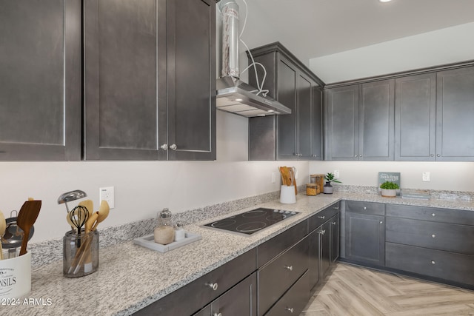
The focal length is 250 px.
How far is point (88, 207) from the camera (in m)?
1.132
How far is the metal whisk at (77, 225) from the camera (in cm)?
107.9
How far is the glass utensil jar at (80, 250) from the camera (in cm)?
103.5
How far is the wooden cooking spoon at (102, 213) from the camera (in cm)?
110.5
